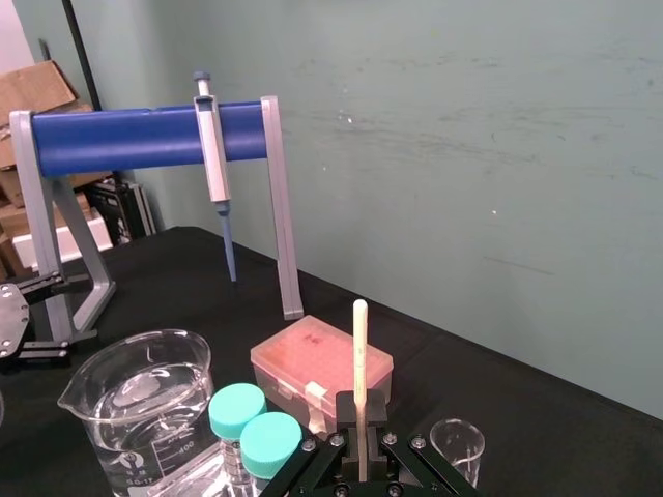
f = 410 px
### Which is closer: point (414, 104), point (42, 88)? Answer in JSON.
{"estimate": "point (414, 104)"}

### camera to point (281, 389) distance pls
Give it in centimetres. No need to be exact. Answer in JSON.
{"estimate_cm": 37}

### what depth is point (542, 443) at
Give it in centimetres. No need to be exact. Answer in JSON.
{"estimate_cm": 35}

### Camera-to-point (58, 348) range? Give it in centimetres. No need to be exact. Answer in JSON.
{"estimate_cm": 35}

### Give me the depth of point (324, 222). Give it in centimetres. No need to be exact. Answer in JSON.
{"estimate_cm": 100}

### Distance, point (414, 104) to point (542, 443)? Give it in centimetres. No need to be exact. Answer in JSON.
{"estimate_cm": 57}

